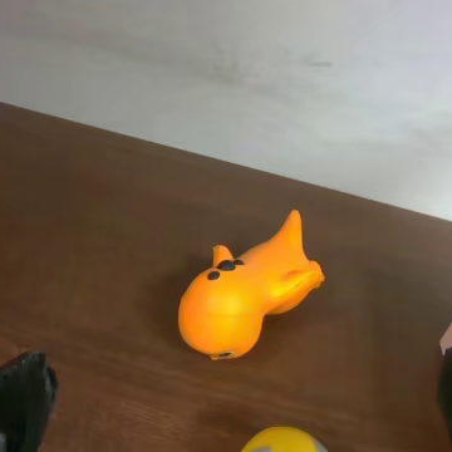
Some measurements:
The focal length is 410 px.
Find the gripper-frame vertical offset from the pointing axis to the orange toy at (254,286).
0.10 m down
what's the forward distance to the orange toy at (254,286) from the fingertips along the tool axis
0.18 m
